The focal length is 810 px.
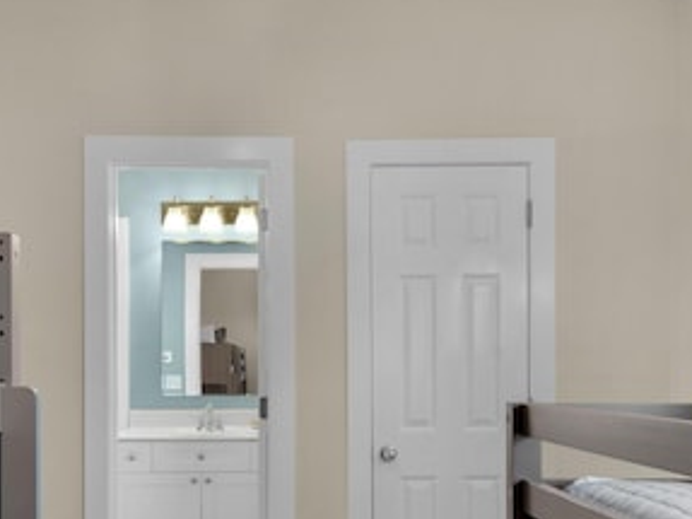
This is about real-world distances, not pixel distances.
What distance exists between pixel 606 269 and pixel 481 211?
1.76 ft

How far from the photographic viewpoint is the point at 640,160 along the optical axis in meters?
3.21

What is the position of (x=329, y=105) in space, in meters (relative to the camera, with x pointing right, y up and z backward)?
(-0.07, 0.58, -3.16)

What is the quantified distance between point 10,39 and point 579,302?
239 centimetres

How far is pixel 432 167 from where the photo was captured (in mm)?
3169

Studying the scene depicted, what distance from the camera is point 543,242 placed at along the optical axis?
3156 mm

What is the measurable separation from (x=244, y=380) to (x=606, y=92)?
237 centimetres

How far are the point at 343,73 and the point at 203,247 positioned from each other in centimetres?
168

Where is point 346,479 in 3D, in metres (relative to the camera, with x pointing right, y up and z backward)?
(0.00, -0.84, -3.01)

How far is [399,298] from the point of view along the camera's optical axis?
3.11 m

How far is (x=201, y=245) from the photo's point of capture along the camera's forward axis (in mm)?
4527

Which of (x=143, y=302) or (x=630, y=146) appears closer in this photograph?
(x=630, y=146)

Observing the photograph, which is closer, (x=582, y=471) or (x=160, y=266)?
(x=582, y=471)

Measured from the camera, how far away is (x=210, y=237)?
14.8 ft

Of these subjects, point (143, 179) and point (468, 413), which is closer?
point (468, 413)

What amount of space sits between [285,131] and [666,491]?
203 centimetres

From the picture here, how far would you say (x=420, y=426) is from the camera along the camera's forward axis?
3.07 meters

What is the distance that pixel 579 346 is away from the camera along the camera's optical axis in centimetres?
313

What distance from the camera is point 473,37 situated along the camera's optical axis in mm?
3218

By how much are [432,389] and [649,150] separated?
49.0 inches

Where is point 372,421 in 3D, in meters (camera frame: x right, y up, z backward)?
(0.10, -0.62, -3.05)
